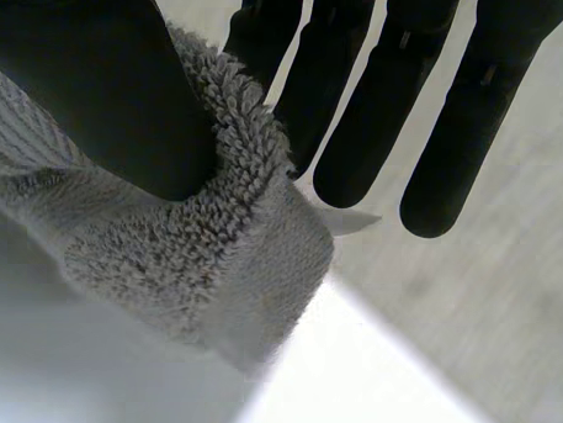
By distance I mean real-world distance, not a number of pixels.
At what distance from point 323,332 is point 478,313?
221mm

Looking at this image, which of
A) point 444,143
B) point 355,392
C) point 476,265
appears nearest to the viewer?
point 444,143

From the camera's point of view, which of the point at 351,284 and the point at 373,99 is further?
the point at 351,284

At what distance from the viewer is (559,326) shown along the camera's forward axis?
533mm

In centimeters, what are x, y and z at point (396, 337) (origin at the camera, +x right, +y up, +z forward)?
(13.6, -14.9, 57.3)

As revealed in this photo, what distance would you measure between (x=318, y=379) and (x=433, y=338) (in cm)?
25.6

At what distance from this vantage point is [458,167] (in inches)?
4.99

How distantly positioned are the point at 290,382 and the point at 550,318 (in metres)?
0.33

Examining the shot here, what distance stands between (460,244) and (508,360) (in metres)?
0.14

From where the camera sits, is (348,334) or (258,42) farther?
(348,334)

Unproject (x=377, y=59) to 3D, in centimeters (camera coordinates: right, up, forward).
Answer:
(2.7, 4.3, 13.8)

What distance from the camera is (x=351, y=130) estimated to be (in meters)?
0.14

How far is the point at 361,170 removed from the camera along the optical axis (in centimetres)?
14.4

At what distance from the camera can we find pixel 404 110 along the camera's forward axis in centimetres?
14.1

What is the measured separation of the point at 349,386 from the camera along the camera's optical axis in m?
0.42

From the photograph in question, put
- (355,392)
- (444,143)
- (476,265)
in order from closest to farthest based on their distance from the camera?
(444,143) → (355,392) → (476,265)

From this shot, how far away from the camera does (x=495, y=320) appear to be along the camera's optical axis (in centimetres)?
56.7

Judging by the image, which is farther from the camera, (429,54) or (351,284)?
(351,284)

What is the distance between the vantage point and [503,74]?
12.1cm

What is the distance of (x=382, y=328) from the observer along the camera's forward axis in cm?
56.8

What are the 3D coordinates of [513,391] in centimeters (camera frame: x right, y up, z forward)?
(26.8, -20.8, 55.5)

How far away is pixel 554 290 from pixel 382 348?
0.670 feet

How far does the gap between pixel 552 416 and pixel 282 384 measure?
1.163 ft
